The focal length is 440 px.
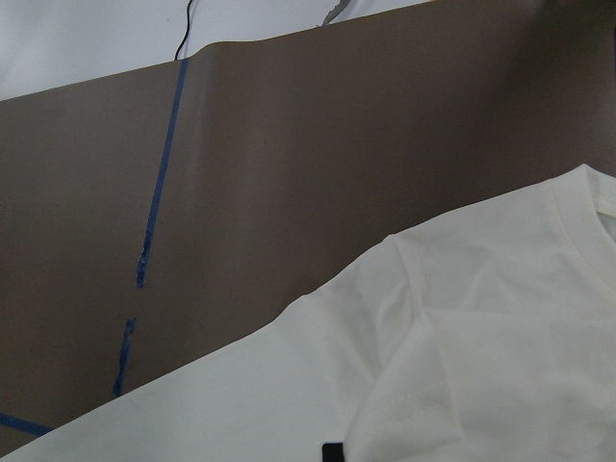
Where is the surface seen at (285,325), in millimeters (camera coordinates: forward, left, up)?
(349, 19, -76)

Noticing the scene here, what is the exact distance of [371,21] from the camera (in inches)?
15.83

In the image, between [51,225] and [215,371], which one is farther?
[51,225]

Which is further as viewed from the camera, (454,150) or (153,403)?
(153,403)

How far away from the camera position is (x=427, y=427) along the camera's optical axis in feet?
0.687

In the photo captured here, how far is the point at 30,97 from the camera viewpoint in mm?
614

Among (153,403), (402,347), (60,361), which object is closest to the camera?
(402,347)

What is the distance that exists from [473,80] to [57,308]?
457 millimetres

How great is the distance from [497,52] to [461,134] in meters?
0.071

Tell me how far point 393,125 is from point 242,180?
0.476 feet

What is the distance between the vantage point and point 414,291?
1.034 ft

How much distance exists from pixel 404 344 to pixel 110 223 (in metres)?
0.353

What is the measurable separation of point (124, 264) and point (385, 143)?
28.0 cm

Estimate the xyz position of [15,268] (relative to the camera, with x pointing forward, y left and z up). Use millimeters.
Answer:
(518, 342, -45)

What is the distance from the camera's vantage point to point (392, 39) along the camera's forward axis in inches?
15.20

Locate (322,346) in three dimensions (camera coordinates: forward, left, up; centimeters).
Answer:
(33.2, -1.0, -8.7)

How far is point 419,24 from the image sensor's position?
0.379m

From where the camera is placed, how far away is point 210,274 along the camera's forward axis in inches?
15.59

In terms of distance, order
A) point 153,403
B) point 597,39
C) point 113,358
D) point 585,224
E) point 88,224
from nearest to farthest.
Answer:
point 585,224, point 597,39, point 153,403, point 113,358, point 88,224

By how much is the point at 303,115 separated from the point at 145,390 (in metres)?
0.280

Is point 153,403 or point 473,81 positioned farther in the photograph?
point 153,403

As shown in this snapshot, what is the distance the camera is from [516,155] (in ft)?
1.027

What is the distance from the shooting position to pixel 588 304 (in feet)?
0.880
